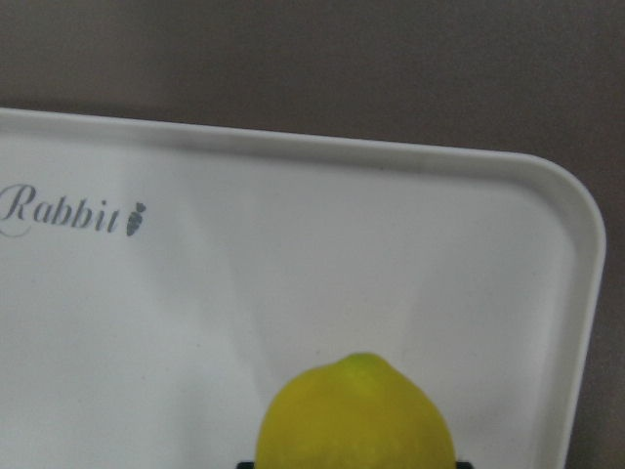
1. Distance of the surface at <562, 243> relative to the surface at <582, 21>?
84 millimeters.
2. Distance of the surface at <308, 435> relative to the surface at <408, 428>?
31 millimeters.
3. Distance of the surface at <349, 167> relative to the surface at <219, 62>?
75 millimeters.
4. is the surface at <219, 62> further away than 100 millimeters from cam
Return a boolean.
True
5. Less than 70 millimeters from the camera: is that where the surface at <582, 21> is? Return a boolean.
False
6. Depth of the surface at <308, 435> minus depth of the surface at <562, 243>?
-44 millimeters.
